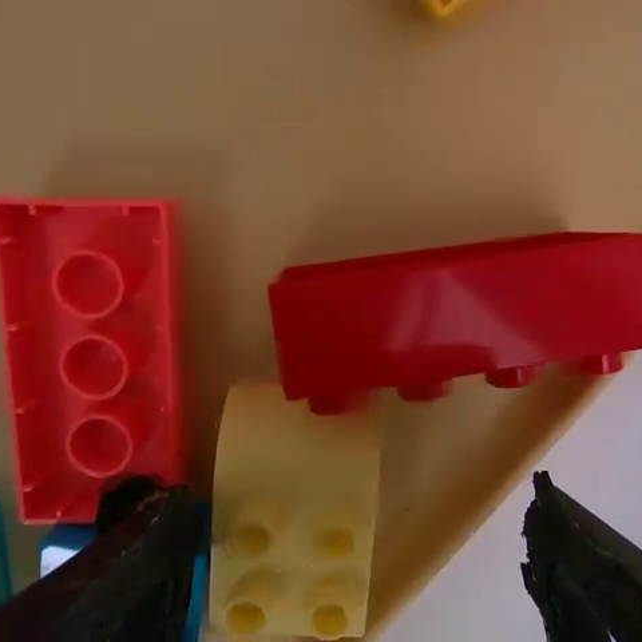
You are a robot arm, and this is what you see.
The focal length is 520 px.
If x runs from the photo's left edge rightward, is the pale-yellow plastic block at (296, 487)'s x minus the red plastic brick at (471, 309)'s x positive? no
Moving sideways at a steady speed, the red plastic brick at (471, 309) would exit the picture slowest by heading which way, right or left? left
